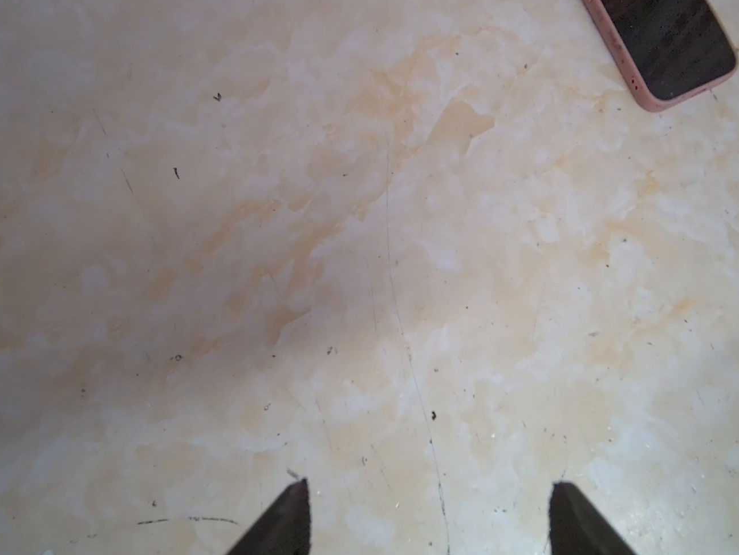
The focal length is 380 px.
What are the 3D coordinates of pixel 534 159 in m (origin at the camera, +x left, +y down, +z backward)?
(-0.102, -0.068, -0.223)

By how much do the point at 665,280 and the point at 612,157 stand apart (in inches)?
3.03

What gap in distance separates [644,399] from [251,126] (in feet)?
0.880

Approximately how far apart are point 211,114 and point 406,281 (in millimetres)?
144

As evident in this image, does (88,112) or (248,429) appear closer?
(248,429)

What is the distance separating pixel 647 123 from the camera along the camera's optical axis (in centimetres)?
22.3

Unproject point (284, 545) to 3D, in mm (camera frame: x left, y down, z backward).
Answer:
(17, 51, -82)

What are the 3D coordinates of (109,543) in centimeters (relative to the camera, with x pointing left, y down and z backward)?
(12.1, 11.9, -20.4)

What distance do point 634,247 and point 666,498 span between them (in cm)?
13.3

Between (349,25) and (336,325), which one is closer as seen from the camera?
(336,325)

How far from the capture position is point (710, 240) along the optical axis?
207 mm

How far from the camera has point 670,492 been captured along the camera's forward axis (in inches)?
7.28

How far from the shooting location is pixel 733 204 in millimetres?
210

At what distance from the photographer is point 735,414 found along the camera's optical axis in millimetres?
189

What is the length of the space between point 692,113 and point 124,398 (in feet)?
1.203

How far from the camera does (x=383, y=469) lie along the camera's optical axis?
20.0 centimetres

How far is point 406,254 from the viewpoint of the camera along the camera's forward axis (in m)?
0.219

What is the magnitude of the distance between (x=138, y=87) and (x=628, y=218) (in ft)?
0.969

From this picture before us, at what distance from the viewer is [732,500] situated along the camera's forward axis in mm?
182

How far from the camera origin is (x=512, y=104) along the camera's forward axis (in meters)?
0.230

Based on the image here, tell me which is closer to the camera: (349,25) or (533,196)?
(533,196)
